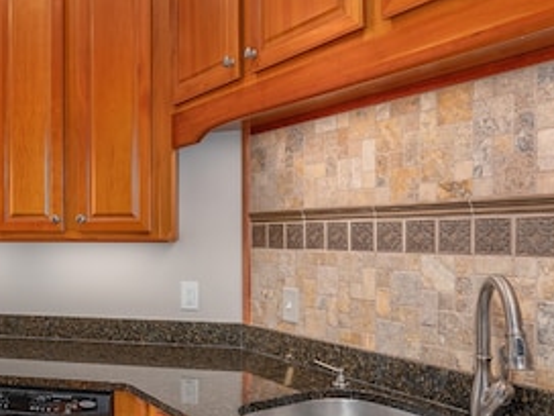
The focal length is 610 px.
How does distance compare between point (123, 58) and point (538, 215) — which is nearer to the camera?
point (538, 215)

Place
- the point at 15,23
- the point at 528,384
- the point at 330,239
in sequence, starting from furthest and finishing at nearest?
the point at 15,23 > the point at 330,239 > the point at 528,384

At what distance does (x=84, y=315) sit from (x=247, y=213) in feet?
2.74

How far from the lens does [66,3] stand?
2.32m

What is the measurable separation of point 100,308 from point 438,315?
1.49 m

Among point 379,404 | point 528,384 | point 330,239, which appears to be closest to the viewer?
point 528,384

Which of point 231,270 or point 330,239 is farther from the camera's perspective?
point 231,270

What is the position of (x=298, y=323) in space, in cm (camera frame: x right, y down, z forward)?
(7, 40, 207)

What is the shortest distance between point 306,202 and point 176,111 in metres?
0.57

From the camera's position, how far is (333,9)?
1.47 metres

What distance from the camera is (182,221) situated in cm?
247

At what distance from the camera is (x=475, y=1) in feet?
3.85

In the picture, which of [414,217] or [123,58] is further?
[123,58]

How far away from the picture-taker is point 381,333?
174 centimetres

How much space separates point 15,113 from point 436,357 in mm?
1753

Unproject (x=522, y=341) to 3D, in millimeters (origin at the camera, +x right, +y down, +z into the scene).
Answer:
(475, 266, 1222)

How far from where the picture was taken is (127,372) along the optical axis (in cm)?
191

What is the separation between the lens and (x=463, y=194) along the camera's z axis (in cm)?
155

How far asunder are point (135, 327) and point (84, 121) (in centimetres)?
84

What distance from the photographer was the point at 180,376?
1853 millimetres

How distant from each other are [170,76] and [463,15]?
1263 mm

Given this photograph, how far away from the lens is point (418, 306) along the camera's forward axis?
1641 mm

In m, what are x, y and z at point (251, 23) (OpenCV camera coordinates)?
(-0.08, -0.50, 1.77)
